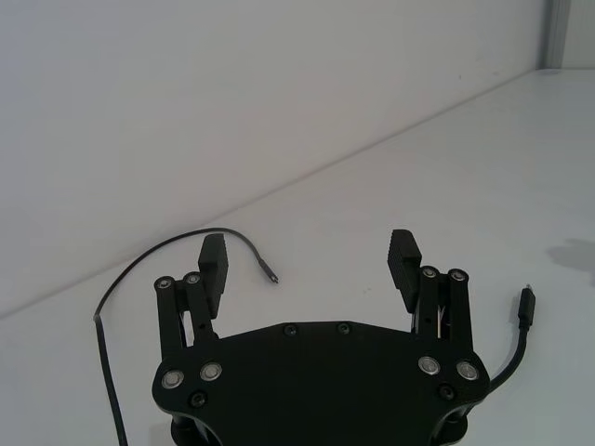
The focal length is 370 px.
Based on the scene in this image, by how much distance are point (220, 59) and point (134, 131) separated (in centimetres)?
14.9

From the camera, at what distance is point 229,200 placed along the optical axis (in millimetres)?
569

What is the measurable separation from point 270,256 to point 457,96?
59.5 cm

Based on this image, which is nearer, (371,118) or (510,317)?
(510,317)

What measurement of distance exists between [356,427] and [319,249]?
0.35 meters

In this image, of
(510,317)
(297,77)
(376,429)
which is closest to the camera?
(376,429)

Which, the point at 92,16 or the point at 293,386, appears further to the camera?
the point at 92,16

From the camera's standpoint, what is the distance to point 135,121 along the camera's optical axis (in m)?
0.45

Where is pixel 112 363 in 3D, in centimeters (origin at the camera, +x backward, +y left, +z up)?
(-36.6, 18.5, -14.1)

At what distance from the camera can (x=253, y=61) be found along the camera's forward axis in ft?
1.68

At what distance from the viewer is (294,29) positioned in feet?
1.75

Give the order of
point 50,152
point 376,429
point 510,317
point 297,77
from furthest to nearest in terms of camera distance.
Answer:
point 297,77, point 50,152, point 510,317, point 376,429

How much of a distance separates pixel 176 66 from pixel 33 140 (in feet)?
0.60

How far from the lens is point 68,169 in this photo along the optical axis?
0.42 metres

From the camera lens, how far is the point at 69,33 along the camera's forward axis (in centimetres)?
38.0

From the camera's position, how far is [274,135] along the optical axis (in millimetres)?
576

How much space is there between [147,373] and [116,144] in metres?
0.27

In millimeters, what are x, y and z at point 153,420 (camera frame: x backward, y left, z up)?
(-302, 119, -163)

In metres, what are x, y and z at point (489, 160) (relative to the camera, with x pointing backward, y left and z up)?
(-0.524, -0.278, 0.093)

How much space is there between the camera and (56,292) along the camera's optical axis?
46.8 cm

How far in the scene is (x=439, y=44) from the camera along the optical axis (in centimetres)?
69.4

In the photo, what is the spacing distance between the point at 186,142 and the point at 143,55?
0.380ft

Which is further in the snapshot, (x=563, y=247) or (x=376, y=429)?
(x=563, y=247)
